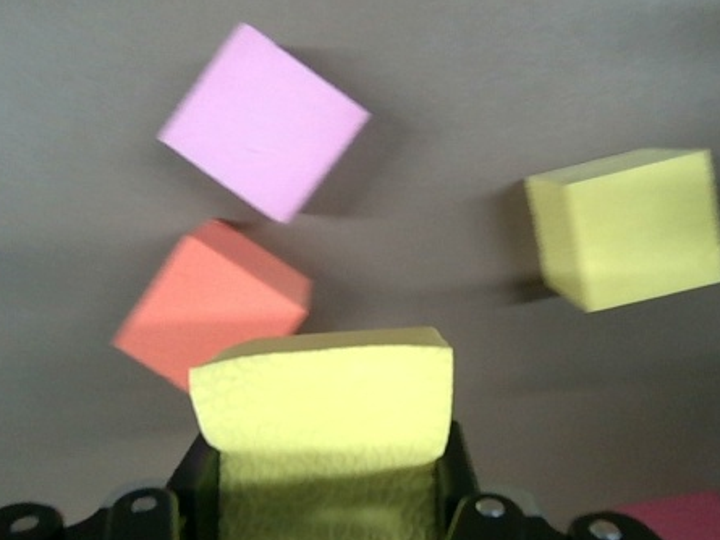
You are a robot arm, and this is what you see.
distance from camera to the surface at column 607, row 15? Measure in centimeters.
30.8 centimeters.
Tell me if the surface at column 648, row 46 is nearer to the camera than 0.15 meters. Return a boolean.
False
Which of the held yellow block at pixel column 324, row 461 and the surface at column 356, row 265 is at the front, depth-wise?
The held yellow block at pixel column 324, row 461.
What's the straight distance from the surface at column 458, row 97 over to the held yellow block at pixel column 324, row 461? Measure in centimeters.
22.6 centimeters.
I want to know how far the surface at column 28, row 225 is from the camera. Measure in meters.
0.324 meters.
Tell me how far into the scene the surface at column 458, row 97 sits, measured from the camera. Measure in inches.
12.4 inches.
